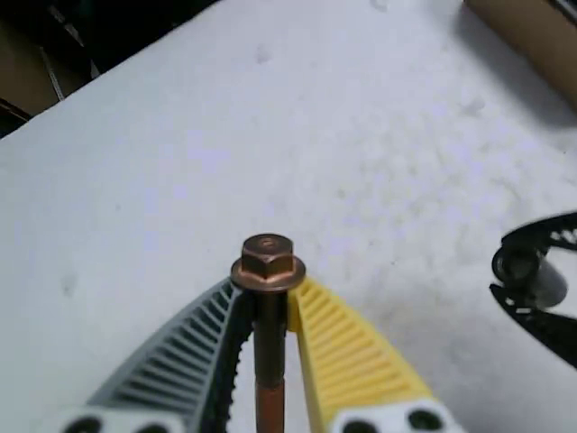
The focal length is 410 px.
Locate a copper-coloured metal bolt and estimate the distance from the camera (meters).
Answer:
(268, 262), 0.113 meters

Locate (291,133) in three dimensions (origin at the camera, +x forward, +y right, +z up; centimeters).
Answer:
(31.6, 0.1, 6.5)

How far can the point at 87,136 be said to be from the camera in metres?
0.380

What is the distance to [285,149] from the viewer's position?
312 mm

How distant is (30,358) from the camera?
301mm

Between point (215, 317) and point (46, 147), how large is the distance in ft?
1.207

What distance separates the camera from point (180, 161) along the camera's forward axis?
0.336 metres

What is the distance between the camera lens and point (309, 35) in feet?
1.144

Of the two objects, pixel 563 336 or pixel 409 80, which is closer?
pixel 563 336

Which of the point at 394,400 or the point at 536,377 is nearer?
the point at 394,400

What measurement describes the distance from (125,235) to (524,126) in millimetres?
298

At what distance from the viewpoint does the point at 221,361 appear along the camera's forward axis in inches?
3.60

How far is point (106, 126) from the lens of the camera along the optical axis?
37.7 centimetres

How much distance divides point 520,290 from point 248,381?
16.8 centimetres

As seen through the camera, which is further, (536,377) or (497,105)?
(497,105)

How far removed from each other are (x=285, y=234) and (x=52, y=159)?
24.8 cm

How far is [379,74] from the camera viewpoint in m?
0.314

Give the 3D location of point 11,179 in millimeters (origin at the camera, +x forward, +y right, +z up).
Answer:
(387, -265, 36)
